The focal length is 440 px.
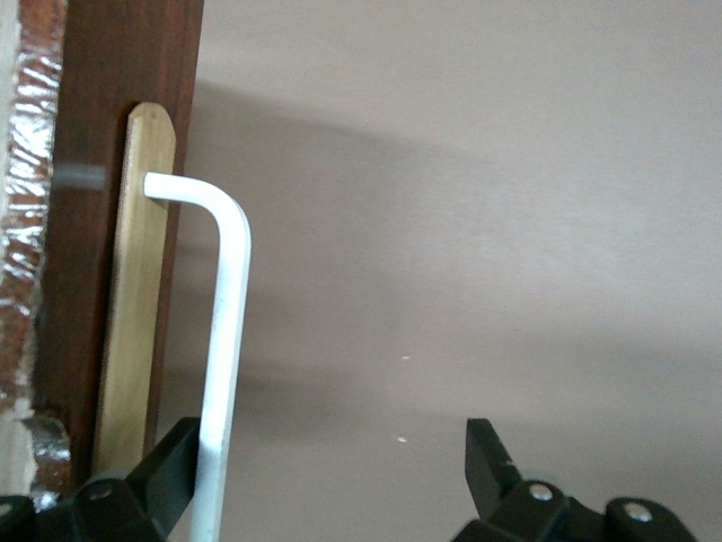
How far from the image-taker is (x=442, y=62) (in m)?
0.28

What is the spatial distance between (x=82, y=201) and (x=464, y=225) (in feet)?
0.74

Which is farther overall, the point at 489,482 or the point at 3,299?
the point at 489,482

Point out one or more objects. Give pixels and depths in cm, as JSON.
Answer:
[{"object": "handle bar", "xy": [226, 338], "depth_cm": 12.9}]

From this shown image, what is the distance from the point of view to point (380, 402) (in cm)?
29.1

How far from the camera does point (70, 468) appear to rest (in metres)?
0.12

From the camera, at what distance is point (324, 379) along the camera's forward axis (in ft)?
0.95

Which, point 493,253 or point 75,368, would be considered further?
point 493,253

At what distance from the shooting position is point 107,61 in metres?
0.12

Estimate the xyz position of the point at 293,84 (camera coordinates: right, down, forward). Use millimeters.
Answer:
(-46, -124, 281)

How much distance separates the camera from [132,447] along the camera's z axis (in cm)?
14.2

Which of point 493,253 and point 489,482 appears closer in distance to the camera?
point 489,482

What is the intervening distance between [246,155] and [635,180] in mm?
260

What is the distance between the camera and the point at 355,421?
0.29 meters

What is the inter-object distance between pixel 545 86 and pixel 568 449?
245 millimetres

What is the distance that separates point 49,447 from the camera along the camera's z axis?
11.1 cm

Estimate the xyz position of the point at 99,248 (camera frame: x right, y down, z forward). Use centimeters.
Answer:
(-7.6, -0.8, 12.5)

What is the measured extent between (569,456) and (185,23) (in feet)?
1.08
